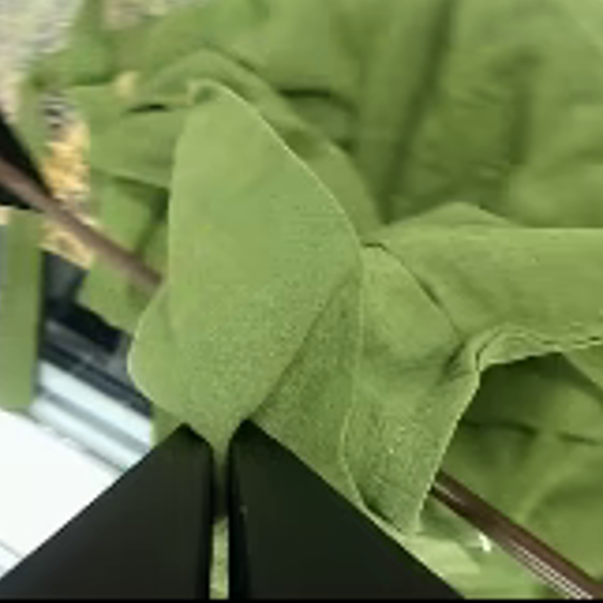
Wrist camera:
[request] Compute the depth of the point at x=226, y=50 in camera coordinates.
[reply] roughly 47.0 cm
[request] Compute the depth of the point at x=271, y=28 in camera coordinates.
[reply] roughly 46.5 cm
[request] Compute the depth of the point at x=192, y=61 in camera coordinates.
[reply] roughly 46.6 cm
[request] Compute the depth of the point at x=166, y=125 in camera coordinates.
[reply] roughly 45.4 cm
[request] Compute the depth of the point at x=58, y=80 in camera coordinates.
[reply] roughly 53.7 cm
[request] Compute the depth of the point at x=69, y=5 in camera coordinates.
[reply] roughly 54.1 cm
[request] Taking depth into account, what's the distance between the point at x=166, y=147 and the point at x=69, y=5?
[reply] roughly 15.8 cm
